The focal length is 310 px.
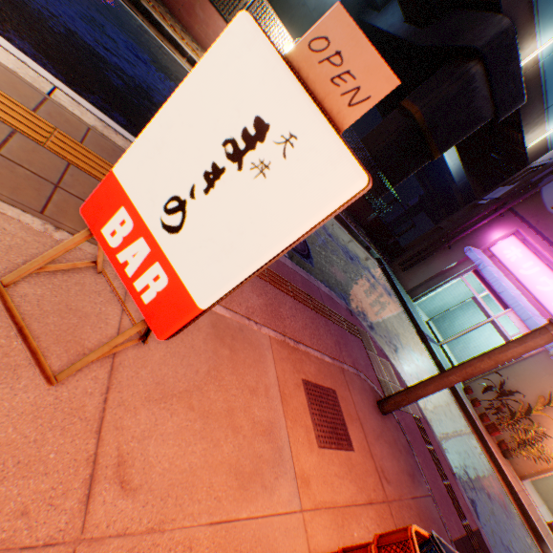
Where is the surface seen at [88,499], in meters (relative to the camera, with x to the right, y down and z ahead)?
(-0.82, 0.97, 1.36)

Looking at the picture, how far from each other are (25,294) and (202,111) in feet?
4.36

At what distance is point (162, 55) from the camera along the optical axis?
6646 mm

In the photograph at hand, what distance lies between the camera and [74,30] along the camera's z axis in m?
4.17

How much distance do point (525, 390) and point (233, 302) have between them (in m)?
12.7

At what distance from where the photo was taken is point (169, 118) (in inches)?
50.4

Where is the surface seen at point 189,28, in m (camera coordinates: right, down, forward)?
(-2.53, -7.25, 8.92)

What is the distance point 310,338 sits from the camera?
3923 mm

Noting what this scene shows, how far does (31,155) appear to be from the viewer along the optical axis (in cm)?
217

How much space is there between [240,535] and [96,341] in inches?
54.6

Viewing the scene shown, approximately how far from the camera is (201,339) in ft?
7.95

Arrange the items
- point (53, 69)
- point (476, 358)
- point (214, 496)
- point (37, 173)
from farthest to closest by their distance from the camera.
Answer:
point (476, 358)
point (53, 69)
point (37, 173)
point (214, 496)

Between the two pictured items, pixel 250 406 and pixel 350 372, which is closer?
pixel 250 406

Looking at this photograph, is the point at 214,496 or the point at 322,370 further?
the point at 322,370

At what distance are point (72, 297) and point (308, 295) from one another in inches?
132

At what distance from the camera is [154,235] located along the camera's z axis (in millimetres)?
1399

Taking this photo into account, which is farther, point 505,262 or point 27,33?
point 505,262

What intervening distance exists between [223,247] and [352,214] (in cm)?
1489

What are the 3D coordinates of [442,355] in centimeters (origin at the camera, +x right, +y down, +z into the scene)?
(692, 329, 1253)

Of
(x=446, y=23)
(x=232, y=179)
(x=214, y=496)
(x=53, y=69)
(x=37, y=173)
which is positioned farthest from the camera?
(x=446, y=23)

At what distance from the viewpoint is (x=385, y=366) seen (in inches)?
223

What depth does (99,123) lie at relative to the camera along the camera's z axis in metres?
3.02

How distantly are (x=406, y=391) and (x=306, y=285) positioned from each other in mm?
2076
